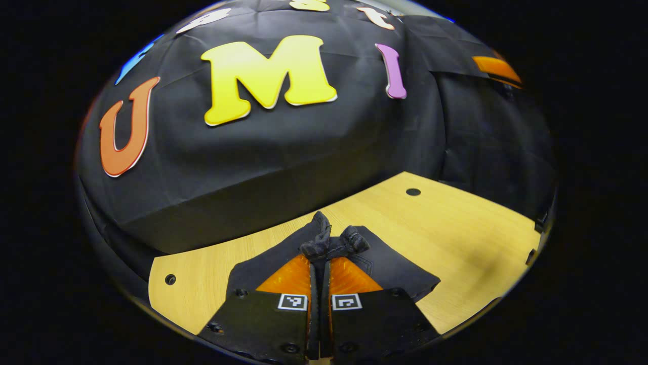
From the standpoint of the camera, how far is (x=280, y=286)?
0.244 ft

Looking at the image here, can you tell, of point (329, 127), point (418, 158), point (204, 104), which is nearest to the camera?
point (204, 104)

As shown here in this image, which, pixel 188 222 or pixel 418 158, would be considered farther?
pixel 418 158

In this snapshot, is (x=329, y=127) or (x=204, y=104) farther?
(x=329, y=127)

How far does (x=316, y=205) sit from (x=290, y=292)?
458 millimetres

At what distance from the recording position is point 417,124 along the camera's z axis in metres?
0.585

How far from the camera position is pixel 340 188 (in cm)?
54.6

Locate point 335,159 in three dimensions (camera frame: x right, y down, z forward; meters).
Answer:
(0.040, -0.086, 0.488)

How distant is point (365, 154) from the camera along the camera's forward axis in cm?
53.8

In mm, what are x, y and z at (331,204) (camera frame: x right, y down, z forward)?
(30, 76, 559)

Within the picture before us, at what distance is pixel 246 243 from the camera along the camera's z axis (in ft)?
1.370

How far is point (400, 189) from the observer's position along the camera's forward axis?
0.545 metres

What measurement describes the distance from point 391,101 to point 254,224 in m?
0.687

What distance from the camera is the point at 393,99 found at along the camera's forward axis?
19.90 inches

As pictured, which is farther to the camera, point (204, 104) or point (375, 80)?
point (375, 80)

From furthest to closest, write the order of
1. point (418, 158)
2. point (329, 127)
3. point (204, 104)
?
point (418, 158)
point (329, 127)
point (204, 104)

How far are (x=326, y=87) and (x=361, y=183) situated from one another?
15.30 inches

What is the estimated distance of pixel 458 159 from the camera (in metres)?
0.643

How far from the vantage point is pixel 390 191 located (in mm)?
544

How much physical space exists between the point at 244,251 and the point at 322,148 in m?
0.400

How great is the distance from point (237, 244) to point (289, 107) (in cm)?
46.9

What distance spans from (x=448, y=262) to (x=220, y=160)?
580 millimetres

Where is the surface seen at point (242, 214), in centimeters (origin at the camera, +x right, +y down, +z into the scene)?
(-23.1, 9.5, 41.8)
